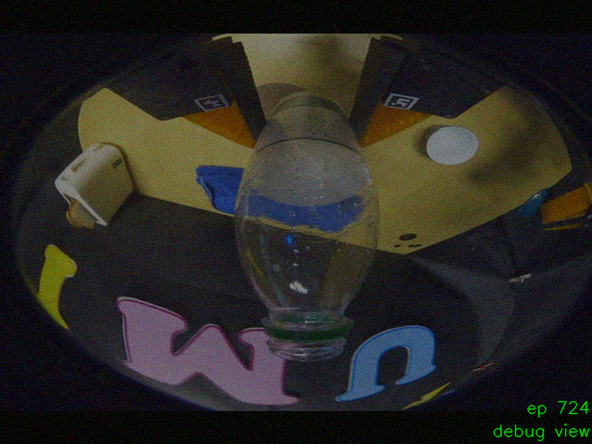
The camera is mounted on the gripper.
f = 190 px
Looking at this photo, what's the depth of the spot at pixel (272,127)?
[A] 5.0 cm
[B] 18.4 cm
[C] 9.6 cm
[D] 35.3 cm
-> C
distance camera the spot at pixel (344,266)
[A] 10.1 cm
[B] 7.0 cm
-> B
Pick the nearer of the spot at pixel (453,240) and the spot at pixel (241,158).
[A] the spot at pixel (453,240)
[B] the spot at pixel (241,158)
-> B
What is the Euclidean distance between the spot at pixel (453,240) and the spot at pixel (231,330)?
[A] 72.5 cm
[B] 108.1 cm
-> A
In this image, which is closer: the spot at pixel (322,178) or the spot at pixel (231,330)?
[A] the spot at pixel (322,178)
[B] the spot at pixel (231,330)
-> A
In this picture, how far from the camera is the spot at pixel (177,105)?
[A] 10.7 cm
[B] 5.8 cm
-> B
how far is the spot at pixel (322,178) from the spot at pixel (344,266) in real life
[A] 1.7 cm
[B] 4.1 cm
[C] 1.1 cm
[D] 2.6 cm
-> B
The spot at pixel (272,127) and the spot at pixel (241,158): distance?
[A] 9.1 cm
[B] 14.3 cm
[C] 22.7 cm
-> C
